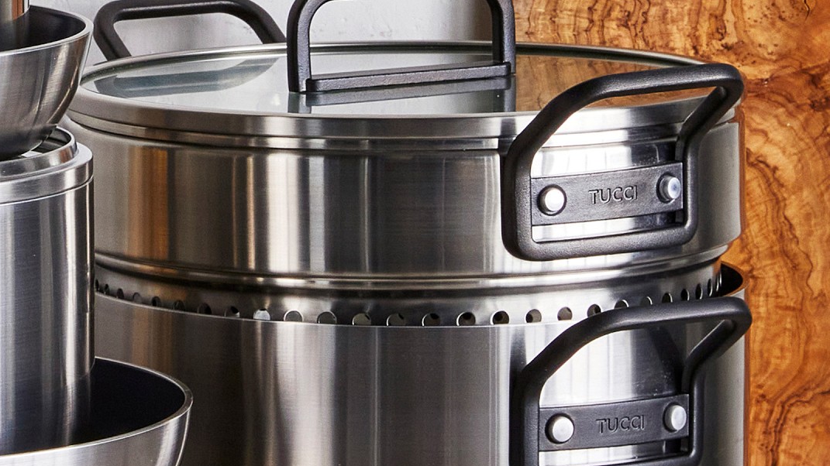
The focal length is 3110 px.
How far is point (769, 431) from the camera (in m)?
1.461
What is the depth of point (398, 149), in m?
1.187
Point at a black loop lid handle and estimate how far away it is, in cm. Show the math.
Location: (399, 73)
Edges: (286, 41), (514, 30)
Size in pixels = √((514 - 286)² + (41 - 30)²) = 228 px
Actual size ≈ 9.2 cm
Distance = focal length × actual size / size in pixels = 3110 × 9.2 / 228 = 125.5 cm
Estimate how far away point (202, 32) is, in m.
1.468
